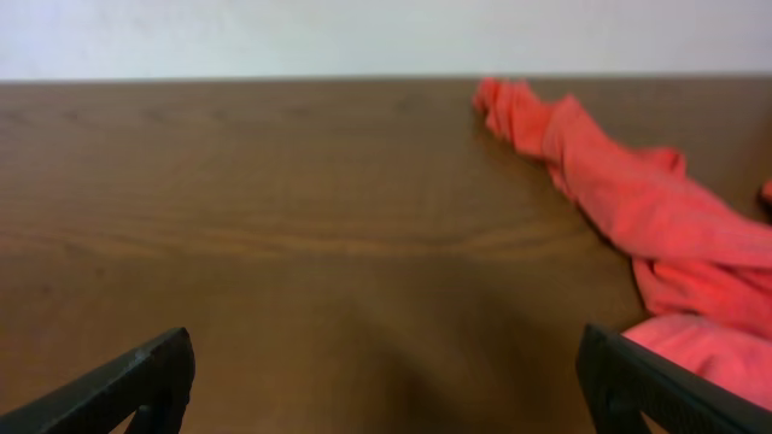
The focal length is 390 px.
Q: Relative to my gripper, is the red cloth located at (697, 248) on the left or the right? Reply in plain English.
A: With the gripper as reference, the red cloth located at (697, 248) sits to the right.
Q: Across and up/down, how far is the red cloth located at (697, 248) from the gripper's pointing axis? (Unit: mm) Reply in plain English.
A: Aligning the claw with the red cloth located at (697, 248) in the gripper's own frame takes 219 mm to the right and 62 mm down.
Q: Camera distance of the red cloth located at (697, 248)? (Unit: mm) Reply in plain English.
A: The range from the camera to the red cloth located at (697, 248) is 270 mm.
